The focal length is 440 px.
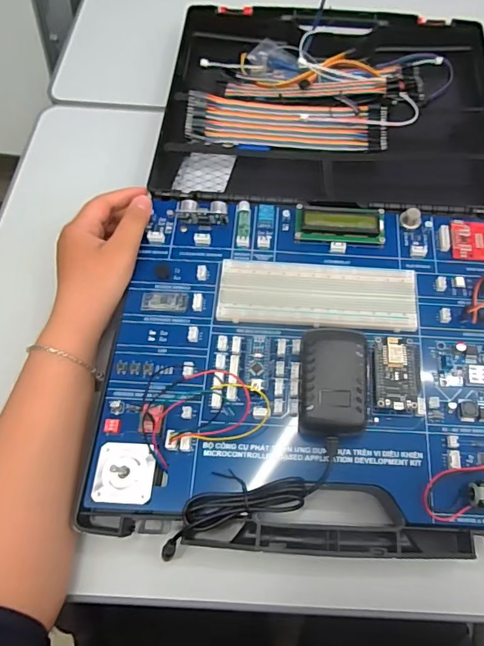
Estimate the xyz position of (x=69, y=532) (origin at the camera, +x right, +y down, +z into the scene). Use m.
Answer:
(-0.123, 0.153, 0.327)

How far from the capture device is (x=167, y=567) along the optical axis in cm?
32.8

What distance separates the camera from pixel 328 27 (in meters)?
0.514

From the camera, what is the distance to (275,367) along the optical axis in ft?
1.127

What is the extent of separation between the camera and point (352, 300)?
35.9cm

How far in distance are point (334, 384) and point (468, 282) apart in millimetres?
167

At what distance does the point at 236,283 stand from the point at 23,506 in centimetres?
22.3

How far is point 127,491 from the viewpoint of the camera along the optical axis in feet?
1.056

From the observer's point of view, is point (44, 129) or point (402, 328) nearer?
point (402, 328)

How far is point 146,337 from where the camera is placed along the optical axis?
0.371 meters

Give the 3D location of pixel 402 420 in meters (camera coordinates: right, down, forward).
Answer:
(0.124, 0.076, 0.322)

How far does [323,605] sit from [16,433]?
25.7 cm

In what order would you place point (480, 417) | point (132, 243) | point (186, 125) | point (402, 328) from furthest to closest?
point (186, 125) > point (132, 243) > point (402, 328) > point (480, 417)

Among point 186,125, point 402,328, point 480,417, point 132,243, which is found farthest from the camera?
point 186,125

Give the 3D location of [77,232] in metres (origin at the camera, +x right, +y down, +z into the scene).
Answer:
(-0.133, -0.072, 0.384)

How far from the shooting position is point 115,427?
33.7 cm

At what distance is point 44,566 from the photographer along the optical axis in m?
0.308

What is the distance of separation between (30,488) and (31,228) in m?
0.281

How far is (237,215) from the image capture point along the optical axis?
40.4 centimetres

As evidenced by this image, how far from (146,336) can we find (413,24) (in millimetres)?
488

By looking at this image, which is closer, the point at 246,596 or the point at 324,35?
the point at 246,596

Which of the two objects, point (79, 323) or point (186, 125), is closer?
point (79, 323)

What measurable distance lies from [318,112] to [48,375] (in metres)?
0.377
